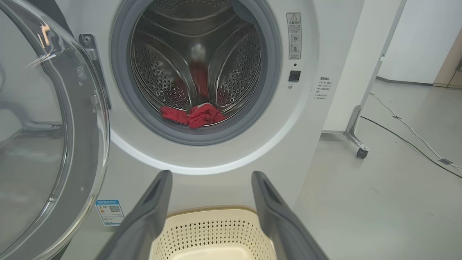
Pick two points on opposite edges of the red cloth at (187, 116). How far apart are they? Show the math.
Physical size ~ 13.7 cm
Edge pixels: (167, 118), (221, 114)
Apparent size = sqrt((221 - 167)**2 + (118 - 114)**2) = 54 px
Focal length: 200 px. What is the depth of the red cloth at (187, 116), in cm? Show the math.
Distance = focal length * physical size / apparent size = 200 * 13.7 / 54 = 50.7 cm
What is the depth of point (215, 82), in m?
0.706
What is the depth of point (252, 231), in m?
0.501
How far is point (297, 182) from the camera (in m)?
0.521
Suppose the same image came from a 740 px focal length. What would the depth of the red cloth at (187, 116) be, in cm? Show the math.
Distance = focal length * physical size / apparent size = 740 * 13.7 / 54 = 187.7 cm
